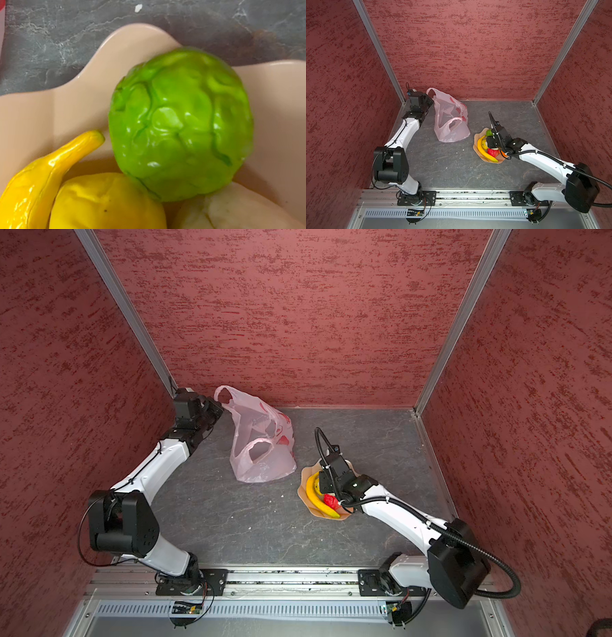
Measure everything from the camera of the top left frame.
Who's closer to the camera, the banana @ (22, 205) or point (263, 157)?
the banana @ (22, 205)
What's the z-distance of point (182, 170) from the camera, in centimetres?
13.0 cm
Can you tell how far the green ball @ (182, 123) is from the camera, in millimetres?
123 mm
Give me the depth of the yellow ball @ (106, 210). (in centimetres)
14.9 cm
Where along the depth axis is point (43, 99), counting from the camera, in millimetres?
175 mm
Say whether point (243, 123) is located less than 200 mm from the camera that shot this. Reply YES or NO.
YES
